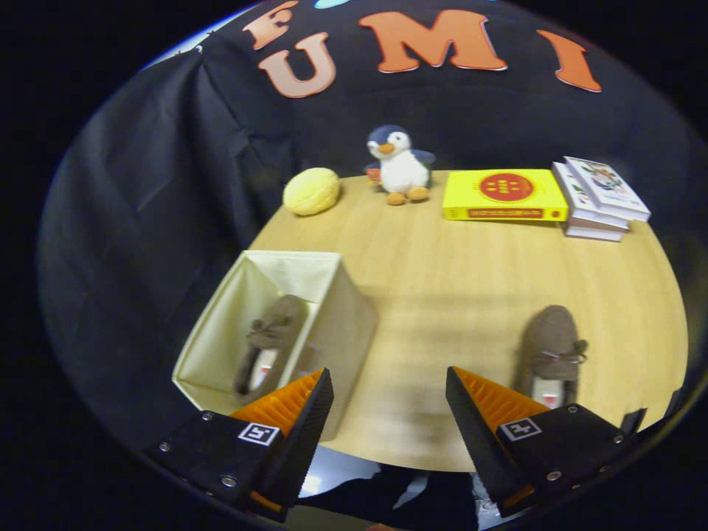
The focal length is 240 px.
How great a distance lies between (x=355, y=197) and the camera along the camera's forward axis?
2.162 ft

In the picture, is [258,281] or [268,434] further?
[258,281]

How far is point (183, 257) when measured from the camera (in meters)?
0.802

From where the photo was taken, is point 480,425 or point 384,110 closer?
point 480,425

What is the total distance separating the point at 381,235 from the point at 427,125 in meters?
0.435

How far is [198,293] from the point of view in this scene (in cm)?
87.7

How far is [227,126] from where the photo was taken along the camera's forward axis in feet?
2.502

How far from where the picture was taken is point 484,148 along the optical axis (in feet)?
1.806

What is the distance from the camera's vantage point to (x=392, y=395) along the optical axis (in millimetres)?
286

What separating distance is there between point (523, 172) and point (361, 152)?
0.564 meters

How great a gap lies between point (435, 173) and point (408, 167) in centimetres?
15.2

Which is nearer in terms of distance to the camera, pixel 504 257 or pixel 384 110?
pixel 504 257

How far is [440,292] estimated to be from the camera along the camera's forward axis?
0.377 meters

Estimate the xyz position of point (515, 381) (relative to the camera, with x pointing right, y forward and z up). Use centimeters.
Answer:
(20.9, 23.3, -17.8)

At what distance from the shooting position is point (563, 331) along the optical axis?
199 millimetres

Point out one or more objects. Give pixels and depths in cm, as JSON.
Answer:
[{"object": "yellow round cushion", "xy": [312, 190], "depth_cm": 59.7}, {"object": "table", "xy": [451, 296], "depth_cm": 36.4}, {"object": "yellow book", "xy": [504, 195], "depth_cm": 40.6}, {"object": "plush penguin", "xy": [400, 166], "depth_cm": 51.9}, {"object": "cream fabric storage box", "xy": [340, 325], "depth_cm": 27.1}]

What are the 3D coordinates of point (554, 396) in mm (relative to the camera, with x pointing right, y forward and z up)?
(220, 160, -170)

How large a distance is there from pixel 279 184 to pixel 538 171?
100.8 centimetres
